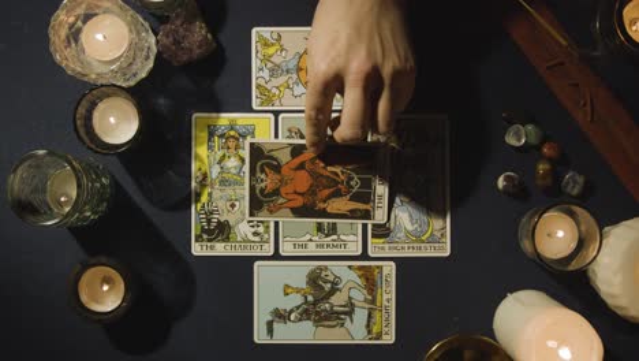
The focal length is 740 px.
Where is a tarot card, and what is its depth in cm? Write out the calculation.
Location: (317, 182)
Edges: (247, 179), (387, 185)
Size in the image = √((387 - 247)² + (185 - 179)²) = 140 px
Actual size ≈ 11.9 cm
Depth = focal length · actual size / size in the image = 740 · 11.9 / 140 = 62.9 cm
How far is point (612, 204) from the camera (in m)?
0.634
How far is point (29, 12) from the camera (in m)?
0.635
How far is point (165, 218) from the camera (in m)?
0.633
